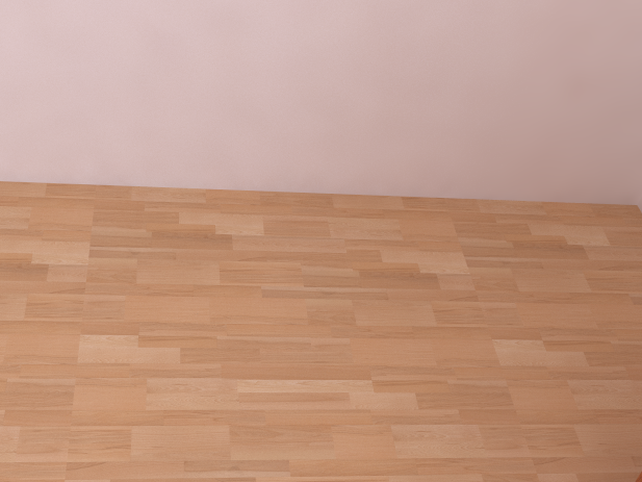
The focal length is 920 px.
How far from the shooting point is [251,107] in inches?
77.8

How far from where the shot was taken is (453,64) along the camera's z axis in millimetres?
1961

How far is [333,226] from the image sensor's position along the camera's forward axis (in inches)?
81.6

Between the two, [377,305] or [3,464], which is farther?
[377,305]

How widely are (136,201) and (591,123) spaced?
3.42 feet

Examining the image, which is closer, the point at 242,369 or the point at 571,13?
the point at 242,369

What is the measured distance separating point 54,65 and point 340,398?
2.87 ft

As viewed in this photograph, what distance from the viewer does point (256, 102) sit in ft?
6.46

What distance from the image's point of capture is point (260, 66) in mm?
1910

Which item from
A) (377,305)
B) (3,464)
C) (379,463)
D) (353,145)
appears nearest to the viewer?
(3,464)

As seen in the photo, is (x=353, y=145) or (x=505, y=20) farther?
(x=353, y=145)

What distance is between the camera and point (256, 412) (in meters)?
1.65

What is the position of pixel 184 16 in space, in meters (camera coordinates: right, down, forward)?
(-0.27, -0.44, 1.82)

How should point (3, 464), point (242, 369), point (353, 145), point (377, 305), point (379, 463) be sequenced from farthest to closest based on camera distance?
1. point (353, 145)
2. point (377, 305)
3. point (242, 369)
4. point (379, 463)
5. point (3, 464)

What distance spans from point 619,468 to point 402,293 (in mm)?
546

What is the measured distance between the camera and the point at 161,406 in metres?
1.63

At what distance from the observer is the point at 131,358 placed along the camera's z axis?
1.71m

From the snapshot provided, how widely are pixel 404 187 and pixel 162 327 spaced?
2.31ft

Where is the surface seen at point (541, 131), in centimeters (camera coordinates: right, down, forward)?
(50, -25, 211)

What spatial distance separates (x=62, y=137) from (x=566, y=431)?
1.19m

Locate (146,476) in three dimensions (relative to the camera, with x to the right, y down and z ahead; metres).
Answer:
(-0.29, 0.39, 1.52)

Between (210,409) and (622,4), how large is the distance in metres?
1.17

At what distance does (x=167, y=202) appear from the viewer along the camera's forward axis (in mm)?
2054
